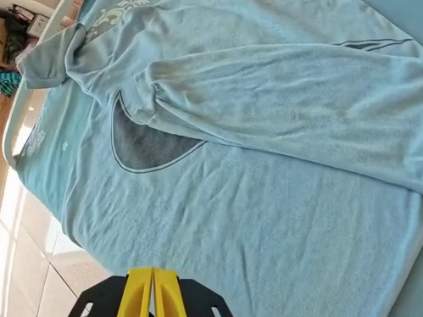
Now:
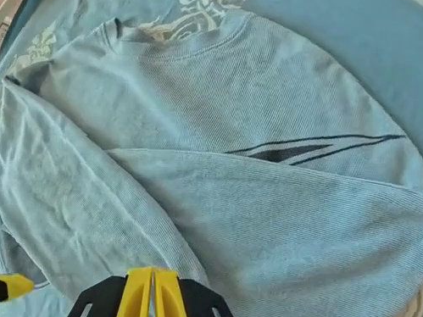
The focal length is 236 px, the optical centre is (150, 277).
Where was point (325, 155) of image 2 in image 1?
[379, 47]
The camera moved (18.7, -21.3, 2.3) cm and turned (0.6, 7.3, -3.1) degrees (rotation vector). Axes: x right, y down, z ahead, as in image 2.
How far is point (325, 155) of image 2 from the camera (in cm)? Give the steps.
In image 1: (379, 47)
Lens distortion: too large to triangulate
Depth by eye ≈ 15.1 cm
